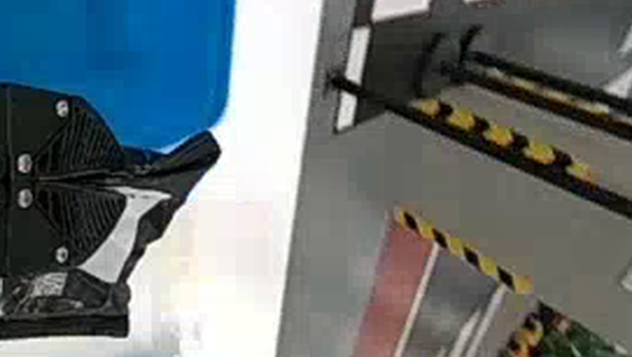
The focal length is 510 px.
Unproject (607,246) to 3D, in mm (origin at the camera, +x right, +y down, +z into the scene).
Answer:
(1215, 283, 2183)

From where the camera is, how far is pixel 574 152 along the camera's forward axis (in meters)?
2.274

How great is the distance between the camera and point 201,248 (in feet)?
1.710

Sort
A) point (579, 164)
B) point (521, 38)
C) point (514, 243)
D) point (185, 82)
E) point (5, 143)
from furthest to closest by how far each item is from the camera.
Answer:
1. point (521, 38)
2. point (514, 243)
3. point (579, 164)
4. point (185, 82)
5. point (5, 143)

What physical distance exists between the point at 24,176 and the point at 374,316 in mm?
3556

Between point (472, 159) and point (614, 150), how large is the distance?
0.598 metres

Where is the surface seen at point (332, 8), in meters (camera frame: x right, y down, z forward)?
(0.052, -0.571, 1.697)

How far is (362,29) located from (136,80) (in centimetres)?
163.6

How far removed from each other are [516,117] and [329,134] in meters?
1.008

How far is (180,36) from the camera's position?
0.332 m

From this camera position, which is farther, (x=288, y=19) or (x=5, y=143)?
(x=288, y=19)

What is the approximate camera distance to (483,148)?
1.577 m

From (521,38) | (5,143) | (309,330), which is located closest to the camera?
(5,143)

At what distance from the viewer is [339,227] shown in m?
2.505

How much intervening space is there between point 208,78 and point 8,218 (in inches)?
8.19

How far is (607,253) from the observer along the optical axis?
86.27 inches

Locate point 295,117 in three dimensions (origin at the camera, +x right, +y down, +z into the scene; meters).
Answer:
(-0.023, -0.065, 0.542)

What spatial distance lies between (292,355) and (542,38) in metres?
2.667

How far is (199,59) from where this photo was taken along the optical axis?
333 mm

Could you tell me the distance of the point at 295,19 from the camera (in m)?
0.473

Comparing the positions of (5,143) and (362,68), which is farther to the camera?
(362,68)

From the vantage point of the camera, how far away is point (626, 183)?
2.122 m

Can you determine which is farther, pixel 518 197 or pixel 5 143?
pixel 518 197
